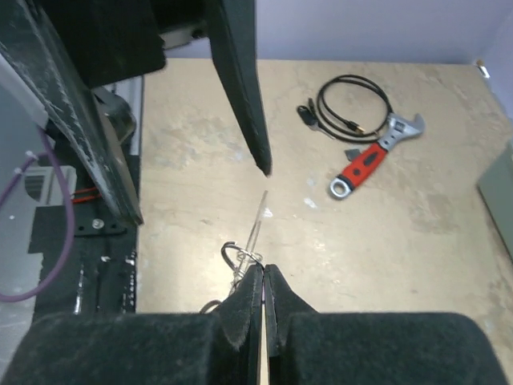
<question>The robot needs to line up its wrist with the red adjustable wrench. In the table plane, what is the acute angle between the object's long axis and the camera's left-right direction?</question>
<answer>41 deg</answer>
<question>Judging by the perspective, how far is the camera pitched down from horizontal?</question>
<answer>58 deg</answer>
